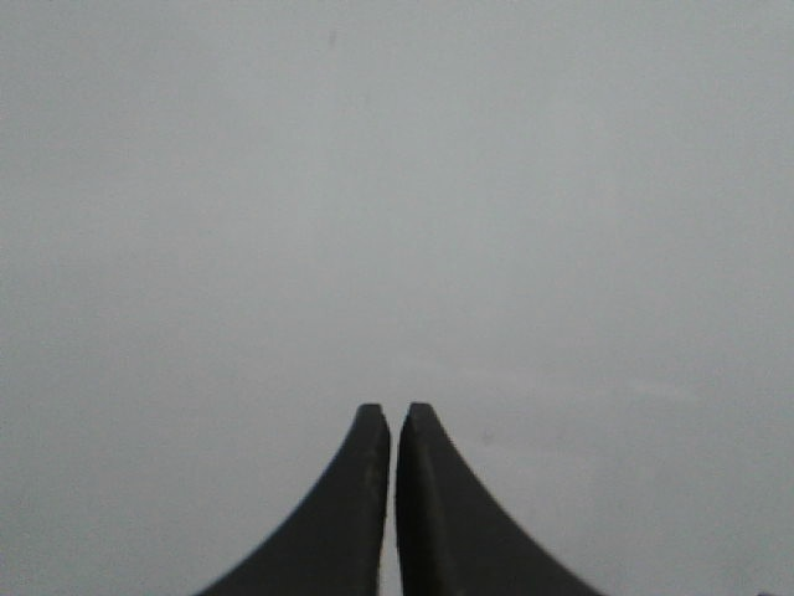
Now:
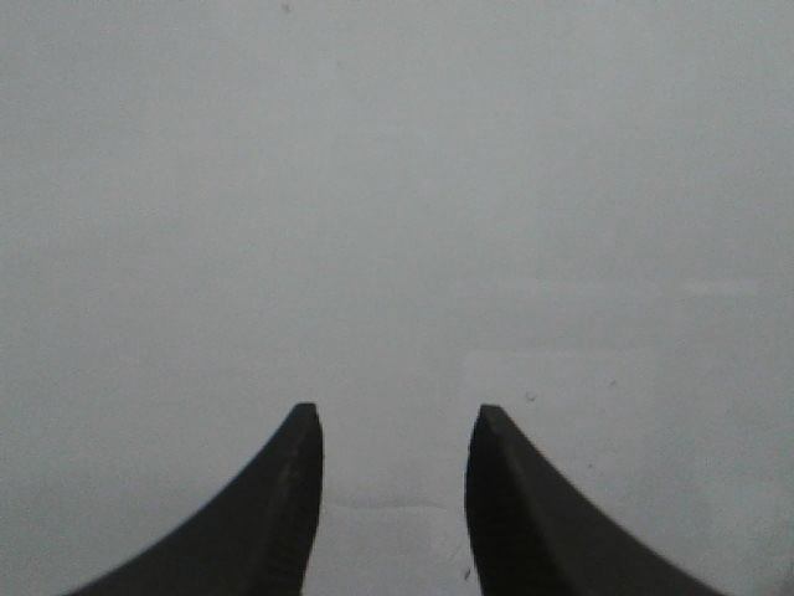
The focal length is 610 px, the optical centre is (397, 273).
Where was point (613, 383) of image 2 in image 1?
[562, 428]
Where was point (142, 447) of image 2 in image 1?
[130, 432]
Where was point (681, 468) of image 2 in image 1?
[615, 517]
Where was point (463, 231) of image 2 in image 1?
[448, 278]
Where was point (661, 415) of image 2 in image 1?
[601, 463]
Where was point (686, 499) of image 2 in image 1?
[617, 547]
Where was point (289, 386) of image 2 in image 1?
[275, 394]
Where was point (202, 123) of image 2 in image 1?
[238, 156]
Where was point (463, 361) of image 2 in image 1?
[434, 392]
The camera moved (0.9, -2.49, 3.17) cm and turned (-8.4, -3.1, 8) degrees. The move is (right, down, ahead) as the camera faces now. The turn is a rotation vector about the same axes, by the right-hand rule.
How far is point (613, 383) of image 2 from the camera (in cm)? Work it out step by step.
Match in image 1: (562, 428)
Lens distortion: small
Corrected for the turn = (562, 428) rotated by (8.4, 3.1, -8) degrees = (607, 311)
Disparity in y = 311 − 383 = -72 px
Pixels from centre = 311 − 273 = 38 px
Depth = (focal length × move down − pixels from centre × move ahead) / disparity = (610 × (-2.49) − 38 × 3.17) / (-72) = (-1518.9 − 120.46) / (-72) = -1639.36 / (-72) = 22.8 cm
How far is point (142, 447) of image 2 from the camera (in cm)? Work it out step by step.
Match in image 1: (130, 432)
Lens distortion: small
Corrected for the turn = (130, 432) rotated by (8.4, 3.1, -8) degrees = (193, 369)
Disparity in y = 369 − 447 = -78 px
Pixels from centre = 369 − 273 = 96 px
Depth = (focal length × move down − pixels from centre × move ahead) / disparity = (610 × (-2.49) − 96 × 3.17) / (-78) = (-1518.9 − 304.32) / (-78) = -1823.22 / (-78) = 23.4 cm
